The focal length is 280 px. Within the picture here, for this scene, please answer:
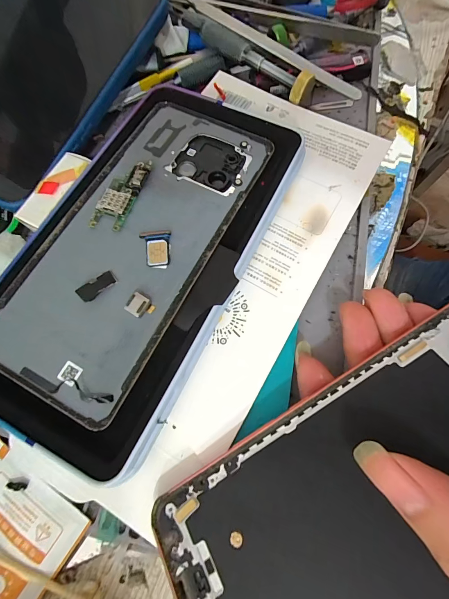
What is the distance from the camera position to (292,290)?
140mm

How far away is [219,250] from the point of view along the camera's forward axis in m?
0.13

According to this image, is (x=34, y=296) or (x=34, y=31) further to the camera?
(x=34, y=31)

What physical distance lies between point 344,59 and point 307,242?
0.15m

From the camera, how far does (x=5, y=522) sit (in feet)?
0.38

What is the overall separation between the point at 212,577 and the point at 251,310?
99 mm

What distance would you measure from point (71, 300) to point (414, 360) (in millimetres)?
149

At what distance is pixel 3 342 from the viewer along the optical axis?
0.12 metres

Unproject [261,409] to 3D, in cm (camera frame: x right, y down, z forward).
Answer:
(1.6, 4.9, 12.5)

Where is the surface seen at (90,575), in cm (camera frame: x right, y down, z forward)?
(-5.5, 11.4, 11.7)

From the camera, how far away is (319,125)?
0.567 feet

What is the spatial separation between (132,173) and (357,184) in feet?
0.40

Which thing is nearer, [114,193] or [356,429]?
[356,429]

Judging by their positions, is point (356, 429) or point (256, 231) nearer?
point (356, 429)

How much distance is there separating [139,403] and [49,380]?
4.1 centimetres

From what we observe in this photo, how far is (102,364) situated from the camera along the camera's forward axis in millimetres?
119

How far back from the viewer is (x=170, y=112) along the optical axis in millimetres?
163

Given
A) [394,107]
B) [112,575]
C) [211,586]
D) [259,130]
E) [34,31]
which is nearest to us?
[211,586]

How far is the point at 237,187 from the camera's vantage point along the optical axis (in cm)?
14.5

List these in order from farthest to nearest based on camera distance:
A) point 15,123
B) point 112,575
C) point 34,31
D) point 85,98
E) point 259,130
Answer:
point 85,98 → point 15,123 → point 34,31 → point 259,130 → point 112,575

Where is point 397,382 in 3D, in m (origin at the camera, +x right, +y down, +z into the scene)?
(0.069, 0.033, 0.113)

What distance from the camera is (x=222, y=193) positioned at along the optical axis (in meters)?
0.14
